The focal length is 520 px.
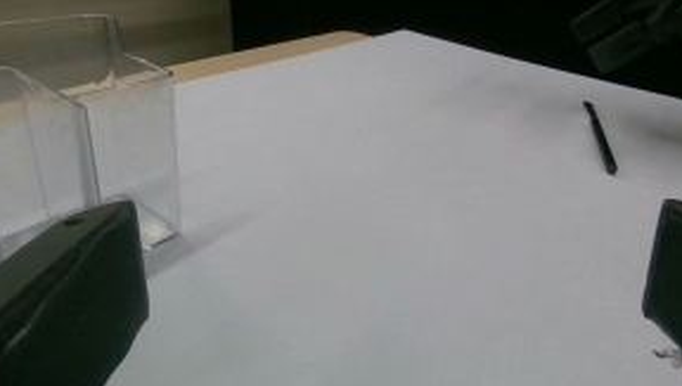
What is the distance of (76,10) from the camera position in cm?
149.6

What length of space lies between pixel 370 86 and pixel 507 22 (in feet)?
2.81

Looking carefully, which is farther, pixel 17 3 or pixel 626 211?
pixel 17 3

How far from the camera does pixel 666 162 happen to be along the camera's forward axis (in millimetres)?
407

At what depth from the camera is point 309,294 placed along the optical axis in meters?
0.24

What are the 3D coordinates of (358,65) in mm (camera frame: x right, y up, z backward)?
(20, 141, -565)

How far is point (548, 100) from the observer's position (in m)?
0.51

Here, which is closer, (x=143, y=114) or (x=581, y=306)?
(x=143, y=114)

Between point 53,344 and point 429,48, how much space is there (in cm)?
63.5

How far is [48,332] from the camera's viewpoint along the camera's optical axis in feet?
0.21

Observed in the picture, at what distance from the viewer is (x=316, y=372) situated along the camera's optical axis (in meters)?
0.20

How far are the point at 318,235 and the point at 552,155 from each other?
0.728ft

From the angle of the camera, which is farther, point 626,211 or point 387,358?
point 626,211

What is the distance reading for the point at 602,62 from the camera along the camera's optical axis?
0.39m

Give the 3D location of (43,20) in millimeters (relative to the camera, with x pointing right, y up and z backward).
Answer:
(-133, 78, -228)

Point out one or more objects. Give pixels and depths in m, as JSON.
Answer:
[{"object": "container", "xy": [20, 124], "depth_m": 0.181}, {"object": "brush", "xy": [600, 138], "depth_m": 0.424}]

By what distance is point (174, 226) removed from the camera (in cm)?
26.2

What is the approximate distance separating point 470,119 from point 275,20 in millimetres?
1246
